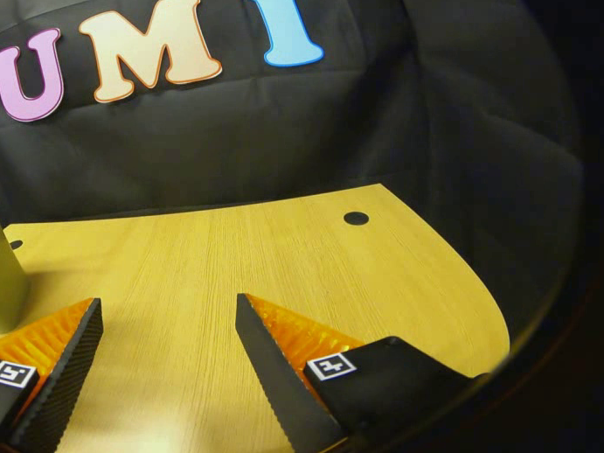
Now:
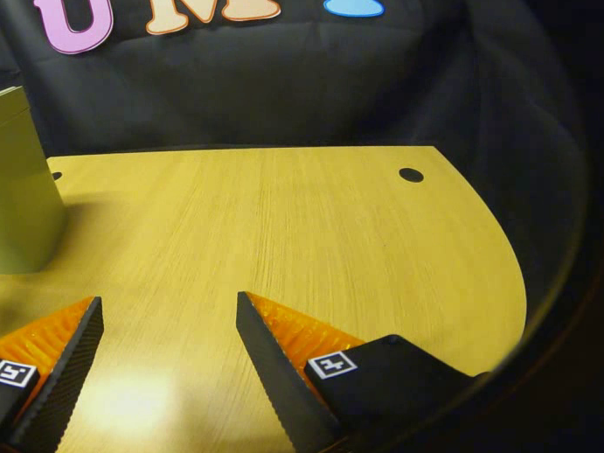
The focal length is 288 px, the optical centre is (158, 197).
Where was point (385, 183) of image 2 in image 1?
[330, 229]
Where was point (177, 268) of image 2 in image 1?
[134, 333]
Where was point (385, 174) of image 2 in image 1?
[329, 221]
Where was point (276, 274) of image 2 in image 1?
[225, 331]
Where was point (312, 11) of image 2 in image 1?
[252, 66]
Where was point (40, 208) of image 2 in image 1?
[4, 272]
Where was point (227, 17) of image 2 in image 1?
[171, 81]
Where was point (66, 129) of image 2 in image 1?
[25, 199]
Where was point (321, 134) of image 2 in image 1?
[267, 186]
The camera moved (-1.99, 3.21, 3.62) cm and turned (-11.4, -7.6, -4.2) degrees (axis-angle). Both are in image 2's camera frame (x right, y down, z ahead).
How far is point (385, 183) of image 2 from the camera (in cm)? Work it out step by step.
Same point in image 1: (330, 229)
Lens distortion: too large to triangulate
Depth ≈ 37.5 cm
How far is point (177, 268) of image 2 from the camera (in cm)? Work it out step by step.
Same point in image 1: (134, 333)
Lens distortion: too large to triangulate
Depth ≈ 33.9 cm
